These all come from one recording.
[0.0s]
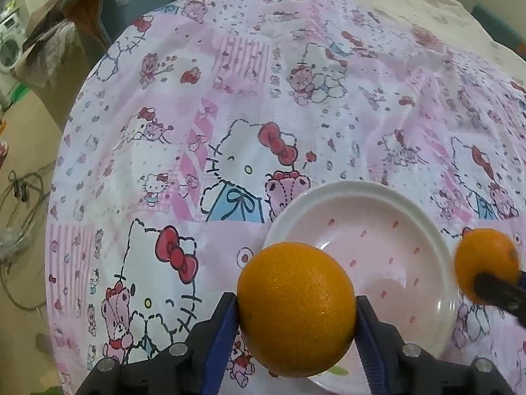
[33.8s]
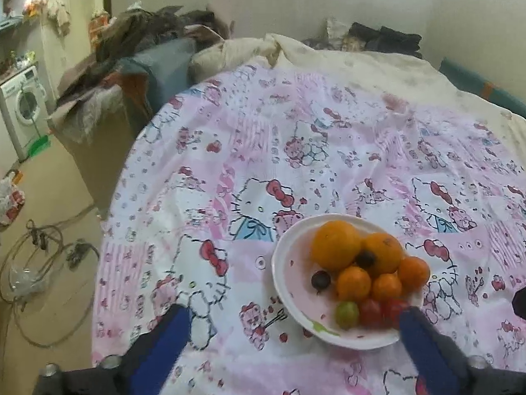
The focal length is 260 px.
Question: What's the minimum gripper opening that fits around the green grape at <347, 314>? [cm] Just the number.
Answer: 3.0

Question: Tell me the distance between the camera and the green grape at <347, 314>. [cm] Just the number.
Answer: 27.3

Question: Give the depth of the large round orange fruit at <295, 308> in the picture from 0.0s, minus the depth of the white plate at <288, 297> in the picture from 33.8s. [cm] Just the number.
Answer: -18.3

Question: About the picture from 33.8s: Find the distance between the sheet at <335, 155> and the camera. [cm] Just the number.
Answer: 47.6

